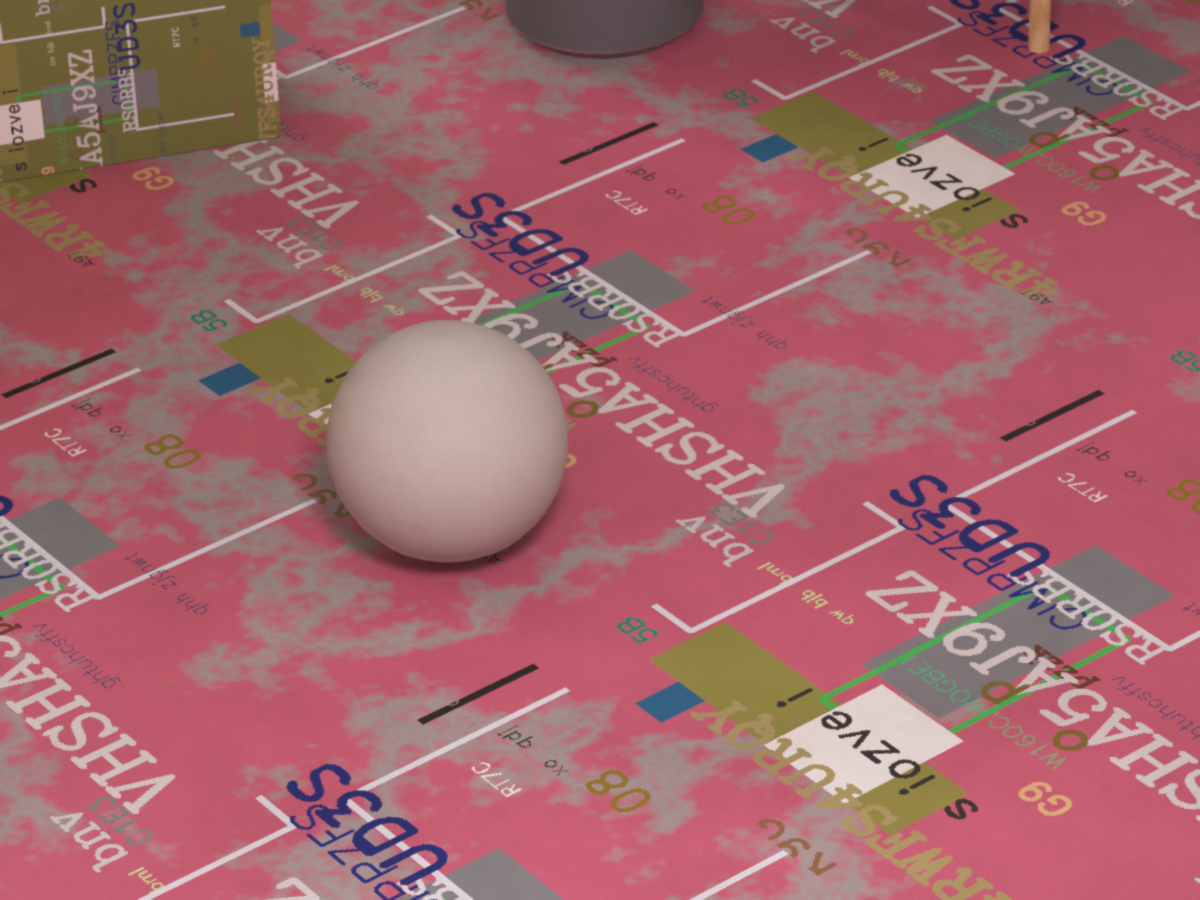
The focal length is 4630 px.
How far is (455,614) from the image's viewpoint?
1263mm

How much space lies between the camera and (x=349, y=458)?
1253 mm

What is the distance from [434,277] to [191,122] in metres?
0.113

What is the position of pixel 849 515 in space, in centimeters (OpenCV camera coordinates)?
(7.0, 1.8, 129.7)

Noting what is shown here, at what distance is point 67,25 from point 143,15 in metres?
0.024

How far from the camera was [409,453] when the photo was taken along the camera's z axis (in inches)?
48.88

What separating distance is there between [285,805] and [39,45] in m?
0.341

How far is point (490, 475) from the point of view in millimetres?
1244

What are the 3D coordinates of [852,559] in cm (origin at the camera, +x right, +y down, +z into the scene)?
(7.0, 3.0, 127.9)

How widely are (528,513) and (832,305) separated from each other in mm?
169

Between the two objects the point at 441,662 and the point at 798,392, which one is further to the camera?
the point at 798,392

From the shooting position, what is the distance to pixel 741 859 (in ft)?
3.842

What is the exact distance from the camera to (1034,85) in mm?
1497

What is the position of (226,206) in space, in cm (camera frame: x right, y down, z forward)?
(-11.7, -7.6, 144.8)

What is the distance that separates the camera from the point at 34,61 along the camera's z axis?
144.3 centimetres

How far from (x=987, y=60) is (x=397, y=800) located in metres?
0.424

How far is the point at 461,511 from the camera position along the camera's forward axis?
4.089ft

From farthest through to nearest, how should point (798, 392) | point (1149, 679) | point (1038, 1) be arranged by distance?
point (1038, 1) → point (798, 392) → point (1149, 679)

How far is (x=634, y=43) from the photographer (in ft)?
4.966

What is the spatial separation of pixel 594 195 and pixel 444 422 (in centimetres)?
22.2

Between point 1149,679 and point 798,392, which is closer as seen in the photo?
point 1149,679

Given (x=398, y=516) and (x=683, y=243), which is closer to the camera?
(x=398, y=516)

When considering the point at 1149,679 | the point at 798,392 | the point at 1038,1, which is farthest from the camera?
the point at 1038,1
